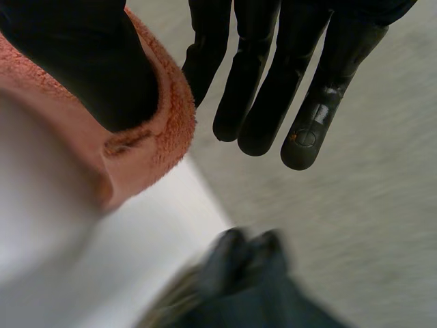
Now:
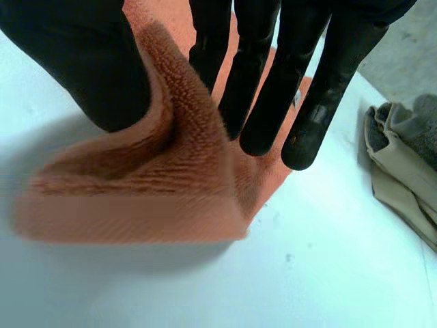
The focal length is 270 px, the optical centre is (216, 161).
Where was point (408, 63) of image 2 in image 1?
[260, 220]
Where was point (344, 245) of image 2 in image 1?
out of view
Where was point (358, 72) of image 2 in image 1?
[224, 216]
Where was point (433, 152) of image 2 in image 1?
out of view
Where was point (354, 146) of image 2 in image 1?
[141, 312]
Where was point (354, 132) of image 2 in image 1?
[155, 295]
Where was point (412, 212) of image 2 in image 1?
out of view
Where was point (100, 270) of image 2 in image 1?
out of view
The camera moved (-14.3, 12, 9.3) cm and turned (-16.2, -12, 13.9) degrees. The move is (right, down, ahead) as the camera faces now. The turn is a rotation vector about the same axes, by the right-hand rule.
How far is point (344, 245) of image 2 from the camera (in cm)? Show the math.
In image 1: out of view, so can't triangulate
Estimated depth: about 19.8 cm
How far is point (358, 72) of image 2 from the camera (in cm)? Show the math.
In image 1: (224, 216)
Lens distortion: small
Without the rotation = (224, 216) rotated by (16.2, 12, -13.9) degrees = (285, 129)
Disparity in x = 285 - 358 = -73 px
Pixels from centre = 285 - 216 = 69 px
Depth = (focal length * move right - pixels from centre * move ahead) / disparity = (270 * (-14.3) - 69 * 9.3) / (-73) = (-3861 - 641.7) / (-73) = -4502.7 / (-73) = 61.7 cm
